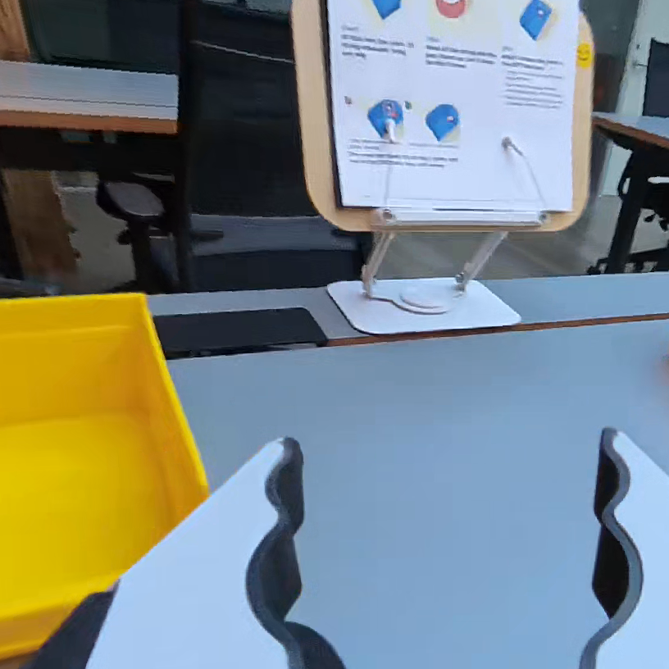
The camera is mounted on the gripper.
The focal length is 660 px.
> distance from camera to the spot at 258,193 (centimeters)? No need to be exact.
162 cm
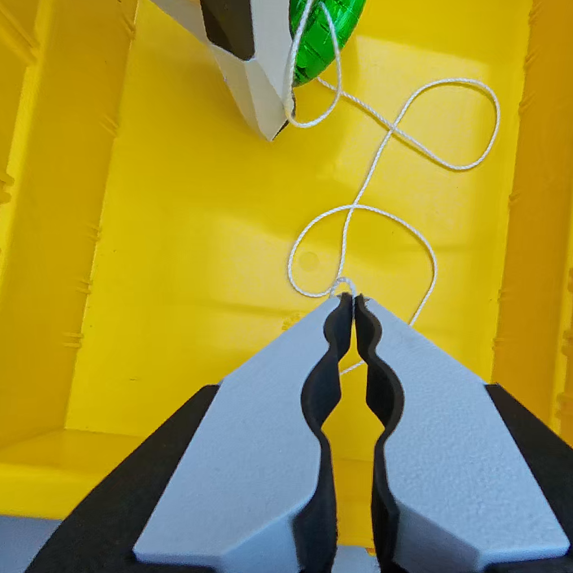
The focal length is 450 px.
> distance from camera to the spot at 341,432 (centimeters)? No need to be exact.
19 cm
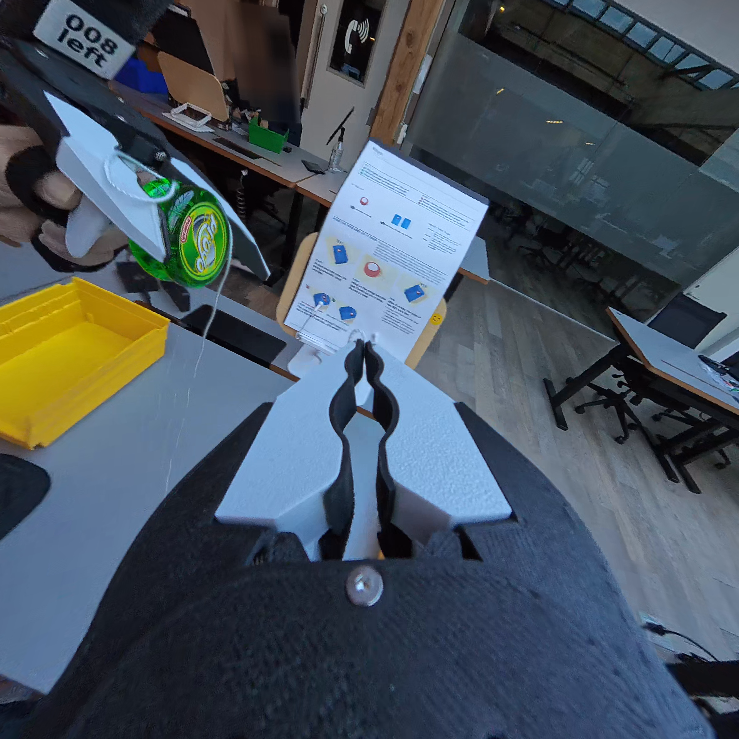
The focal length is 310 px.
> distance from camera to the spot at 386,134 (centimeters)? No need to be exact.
237 cm
